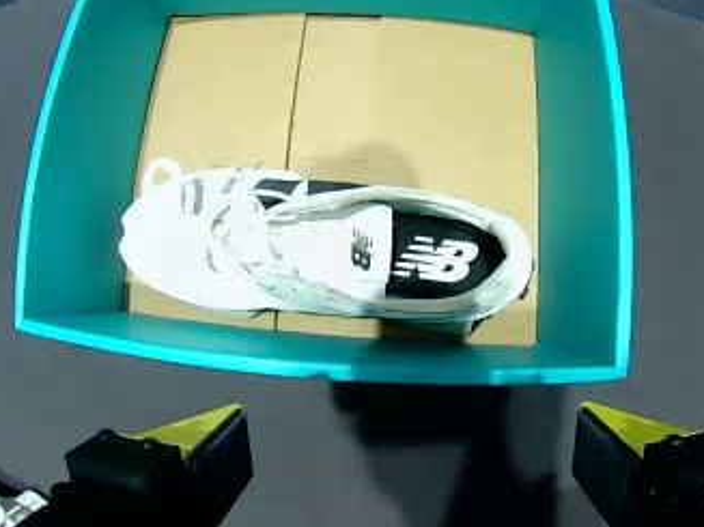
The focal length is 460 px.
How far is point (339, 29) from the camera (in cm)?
37.4
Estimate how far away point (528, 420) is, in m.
0.360
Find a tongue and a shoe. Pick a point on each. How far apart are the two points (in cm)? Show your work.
Tongue: at (339, 250), depth ≈ 26.2 cm
Shoe: at (222, 239), depth ≈ 27.5 cm
Gap across the image ≈ 7.9 cm
Depth gap = 27.5 - 26.2 = 1.3 cm
Straight-line distance = sqrt(gap across the image^2 + depth gap^2) = sqrt(7.9^2 + 1.3^2) = 8.0 cm
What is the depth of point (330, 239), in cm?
26.3
